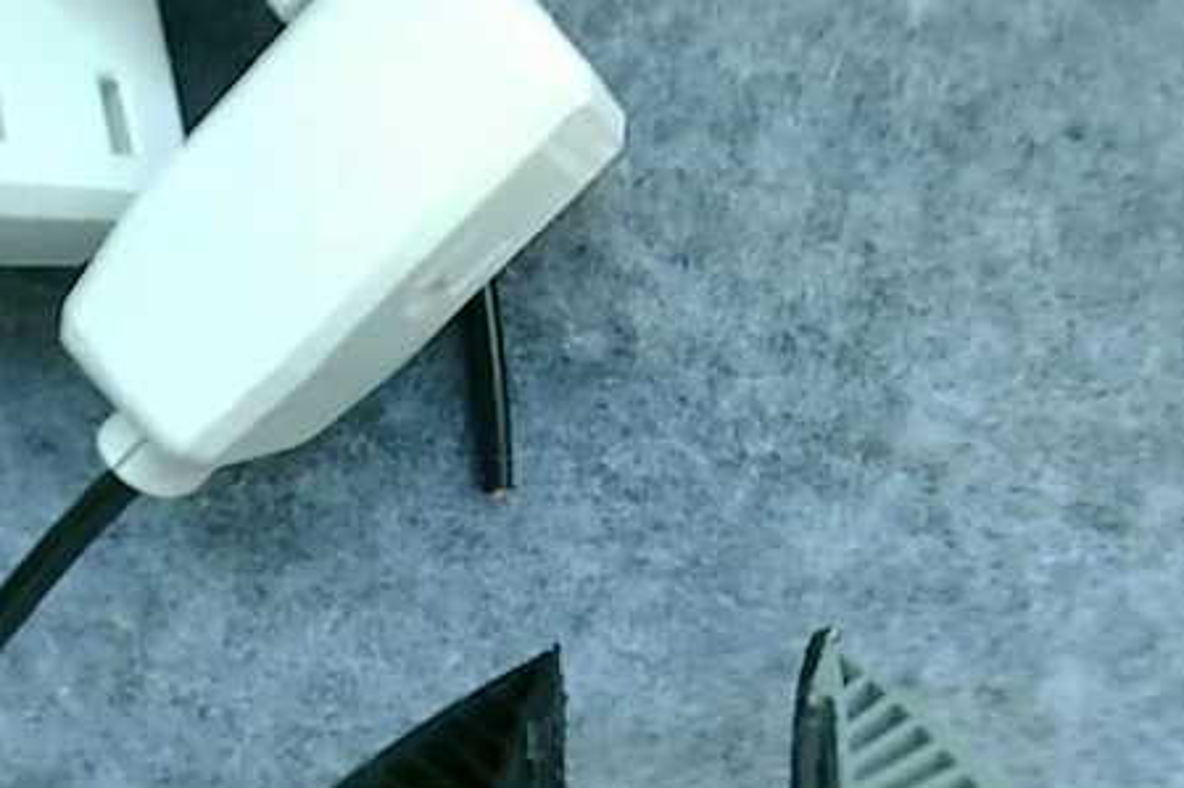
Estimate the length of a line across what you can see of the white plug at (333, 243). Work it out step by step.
True size ≈ 2.8 cm
Edge pixels: (210, 116), (426, 339)
Size in the image = √((426 − 210)² + (339 − 116)²) = 310 px
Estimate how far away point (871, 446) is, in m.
0.128
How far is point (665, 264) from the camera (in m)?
0.124
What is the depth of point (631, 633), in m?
0.132
